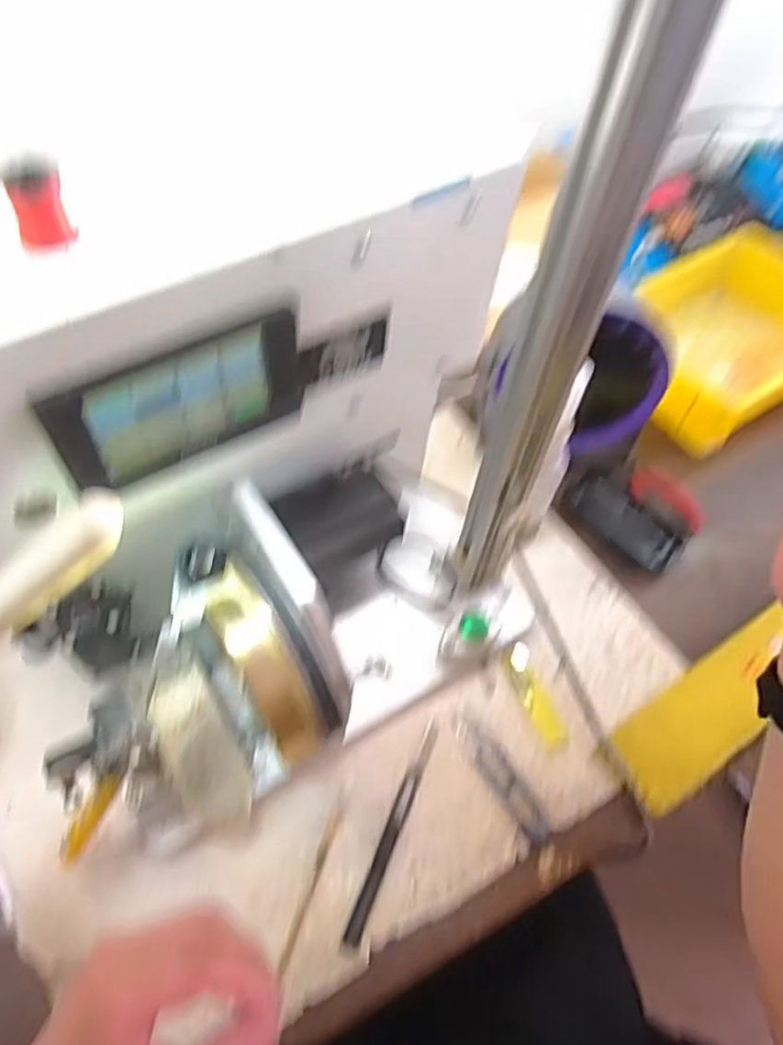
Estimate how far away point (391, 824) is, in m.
0.486
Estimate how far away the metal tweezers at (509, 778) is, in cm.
50.7
